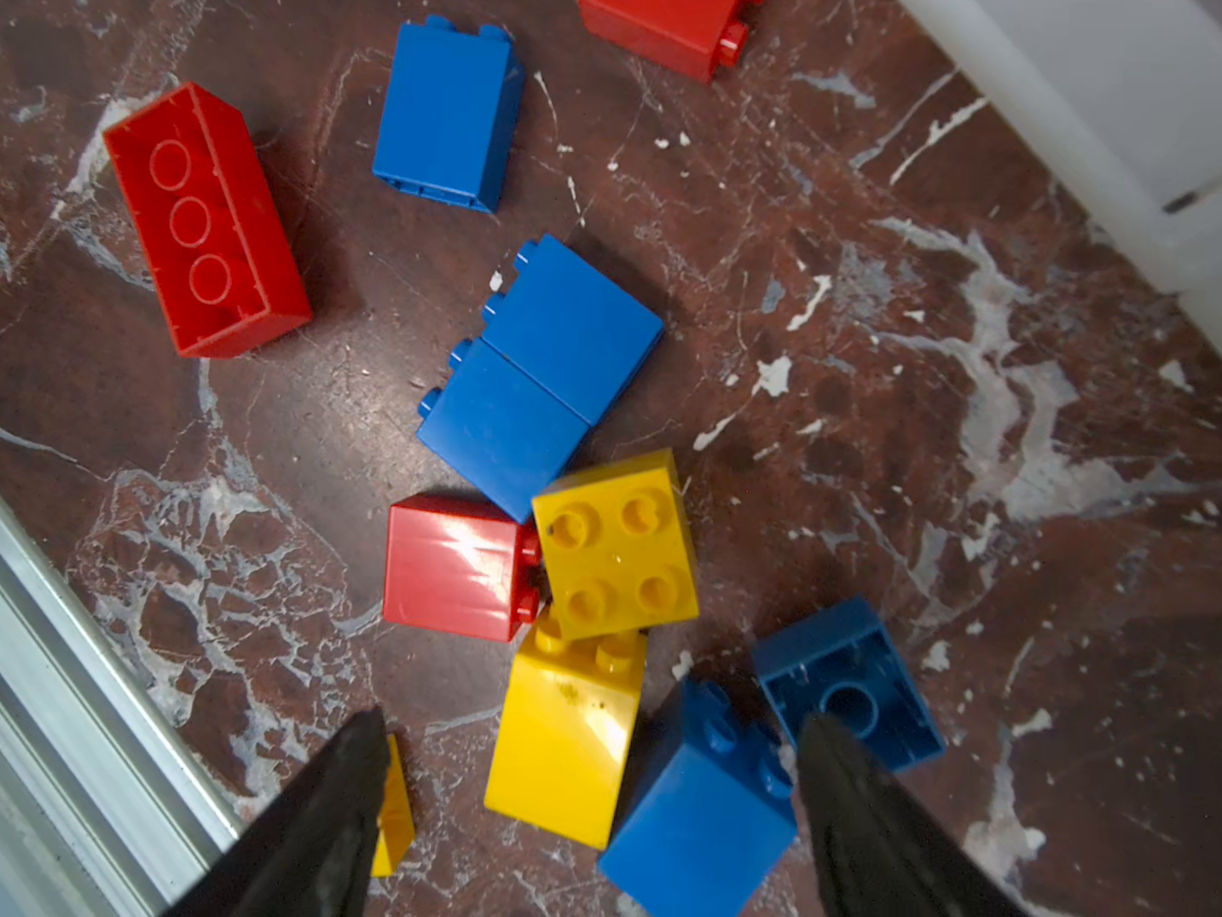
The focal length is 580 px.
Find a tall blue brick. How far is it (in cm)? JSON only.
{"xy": [704, 833], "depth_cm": 13.6}
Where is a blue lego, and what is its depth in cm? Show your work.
Pixel: (454, 76)
Opposite edges: (385, 97), (515, 124)
Size in the image = sqrt((515 - 385)**2 + (124 - 97)**2) = 133 px
Real size ~ 3.5 cm
Distance = focal length * real size / size in the image = 580 * 3.5 / 133 = 15.3 cm
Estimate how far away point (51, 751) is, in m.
0.205
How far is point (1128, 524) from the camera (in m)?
0.146
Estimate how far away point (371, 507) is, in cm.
18.1
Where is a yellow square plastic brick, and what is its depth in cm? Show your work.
Pixel: (574, 680)
Opposite edges: (503, 714), (628, 742)
Size in the image = sqrt((628 - 503)**2 + (742 - 714)**2) = 128 px
Real size ~ 3.1 cm
Distance = focal length * real size / size in the image = 580 * 3.1 / 128 = 14.0 cm
